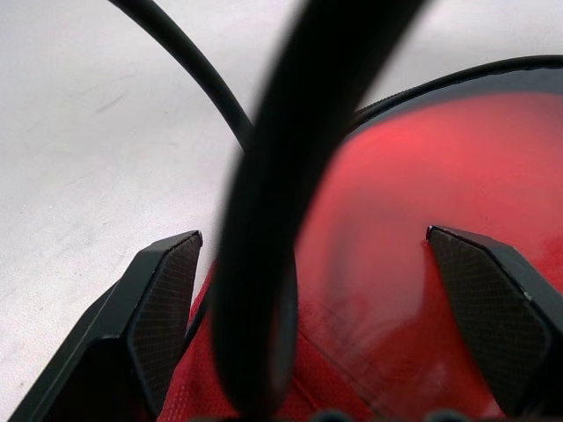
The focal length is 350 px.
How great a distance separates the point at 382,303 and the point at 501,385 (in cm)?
3.4

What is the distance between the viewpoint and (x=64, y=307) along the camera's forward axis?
0.398 feet

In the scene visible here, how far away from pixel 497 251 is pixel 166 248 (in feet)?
0.246

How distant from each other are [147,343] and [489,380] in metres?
0.071

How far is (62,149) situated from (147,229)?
0.078m

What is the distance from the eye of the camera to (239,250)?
0.083m

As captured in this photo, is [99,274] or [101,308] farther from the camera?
[99,274]

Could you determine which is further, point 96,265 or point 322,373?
point 96,265

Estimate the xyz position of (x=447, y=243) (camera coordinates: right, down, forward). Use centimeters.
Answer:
(4.5, 0.9, 9.2)

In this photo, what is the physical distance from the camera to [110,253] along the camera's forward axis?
133mm

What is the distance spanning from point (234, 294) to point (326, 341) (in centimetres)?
3.4

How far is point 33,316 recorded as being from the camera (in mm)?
121

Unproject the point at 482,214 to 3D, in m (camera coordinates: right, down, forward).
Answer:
(0.063, 0.001, 0.106)

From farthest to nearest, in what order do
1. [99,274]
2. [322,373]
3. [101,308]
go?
1. [99,274]
2. [322,373]
3. [101,308]

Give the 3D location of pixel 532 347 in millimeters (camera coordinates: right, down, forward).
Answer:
(46, 25, 61)

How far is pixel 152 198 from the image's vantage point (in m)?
0.147

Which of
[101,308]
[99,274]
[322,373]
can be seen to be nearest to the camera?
[101,308]

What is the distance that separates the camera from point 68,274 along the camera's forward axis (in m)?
0.130

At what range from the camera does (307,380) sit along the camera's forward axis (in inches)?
3.27

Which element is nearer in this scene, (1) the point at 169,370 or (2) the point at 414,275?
(1) the point at 169,370

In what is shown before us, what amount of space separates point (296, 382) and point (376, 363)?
0.022 meters

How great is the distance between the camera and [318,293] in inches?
4.03

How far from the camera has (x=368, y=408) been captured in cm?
8.5
